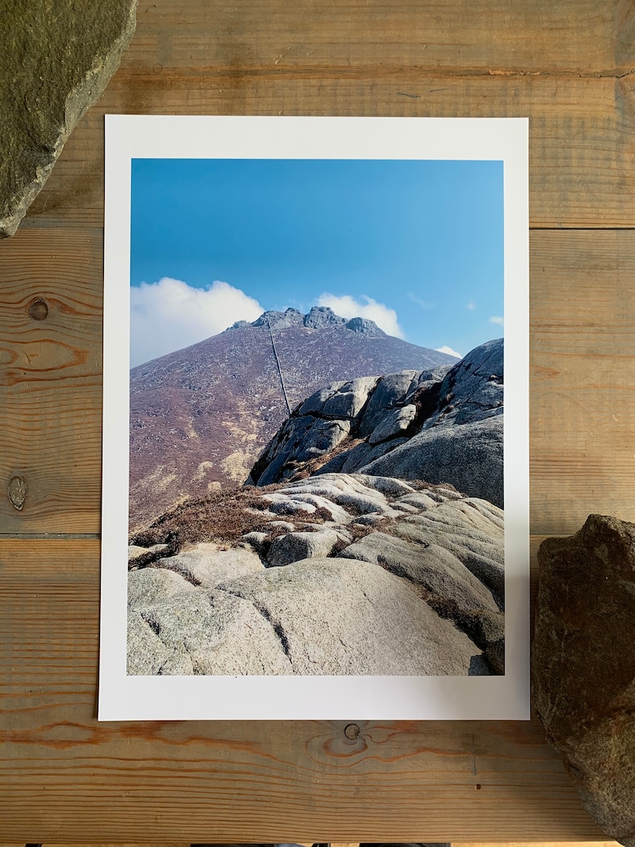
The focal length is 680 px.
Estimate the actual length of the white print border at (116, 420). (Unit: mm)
419 mm
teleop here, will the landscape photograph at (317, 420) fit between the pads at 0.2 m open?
no
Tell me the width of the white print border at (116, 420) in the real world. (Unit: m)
0.297 m
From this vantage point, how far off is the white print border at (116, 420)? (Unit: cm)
47.7 cm
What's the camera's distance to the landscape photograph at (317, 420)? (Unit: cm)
47.3 cm
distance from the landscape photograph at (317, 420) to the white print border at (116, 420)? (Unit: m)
0.142 m
